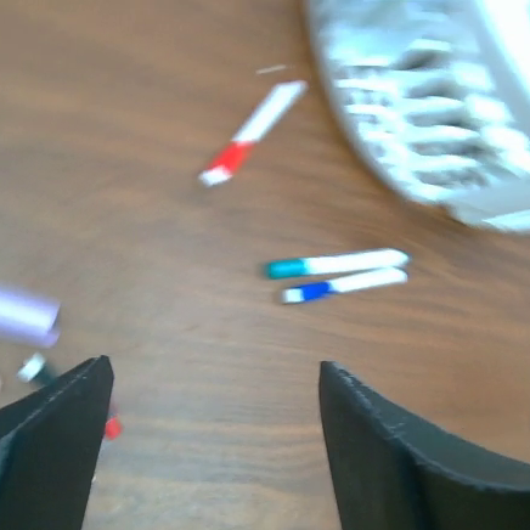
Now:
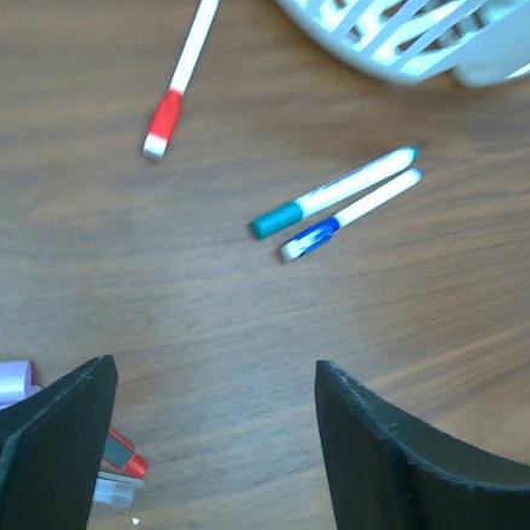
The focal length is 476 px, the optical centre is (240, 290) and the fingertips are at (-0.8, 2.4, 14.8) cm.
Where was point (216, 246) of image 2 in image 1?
[232, 271]
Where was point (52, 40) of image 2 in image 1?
[160, 72]
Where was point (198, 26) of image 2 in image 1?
[273, 103]
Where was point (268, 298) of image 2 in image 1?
[260, 328]
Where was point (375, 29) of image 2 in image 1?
[398, 153]
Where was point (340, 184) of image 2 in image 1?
[342, 258]
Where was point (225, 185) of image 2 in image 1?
[253, 227]
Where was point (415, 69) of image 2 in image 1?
[419, 192]
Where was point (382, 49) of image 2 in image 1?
[398, 169]
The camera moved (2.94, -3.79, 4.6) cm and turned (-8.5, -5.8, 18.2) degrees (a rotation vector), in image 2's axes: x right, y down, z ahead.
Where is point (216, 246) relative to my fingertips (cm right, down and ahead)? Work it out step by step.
Same point in image 1: (232, 271)
Lens distortion: small
With the camera's turn undone = (232, 271) rotated by (8.5, 5.8, -18.2) degrees = (263, 196)
Parallax in y = 196 − 246 = -50 px
Pixels from centre = 196 − 290 = -94 px
Depth = (focal length × move down − pixels from centre × move ahead) ÷ parallax = (476 × (-3.79) − (-94) × 4.6) ÷ (-50) = (-1804.04 − (-432.4)) ÷ (-50) = -1371.64 ÷ (-50) = 27.4 cm
Right of the camera = (x − centre x) × depth ÷ focal length = (216 − 240) × 27.4 ÷ 476 = -1.4 cm
Down from the camera = (y − centre y) × depth ÷ focal length = (246 − 290) × 27.4 ÷ 476 = -2.5 cm
Offset = (right, down, depth) − fingertips = (-1.4, -2.5, 27.4) − (-0.8, 2.4, 14.8) = (-0.6, -4.9, 12.6) cm
Would the fingertips close on that exact spot? no
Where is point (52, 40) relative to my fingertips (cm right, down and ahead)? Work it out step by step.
Same point in image 1: (160, 72)
Lens distortion: small
With the camera's turn undone = (160, 72) rotated by (8.5, 5.8, -18.2) degrees = (125, 18)
Parallax in x = 125 − 52 = 73 px
Pixels from centre = 125 − 240 = -115 px
Depth = (focal length × move right − pixels from centre × move ahead) ÷ parallax = (476 × 2.94 − (-115) × 4.6) ÷ 73 = (1399.44 − (-529)) ÷ 73 = 1928.44 ÷ 73 = 26.4 cm
Right of the camera ≈ -10.5 cm
Down from the camera ≈ -14.1 cm
Offset = (right, down, depth) − fingertips = (-10.5, -14.1, 26.4) − (-0.8, 2.4, 14.8) = (-9.7, -16.5, 11.6) cm
Would the fingertips close on that exact spot? no
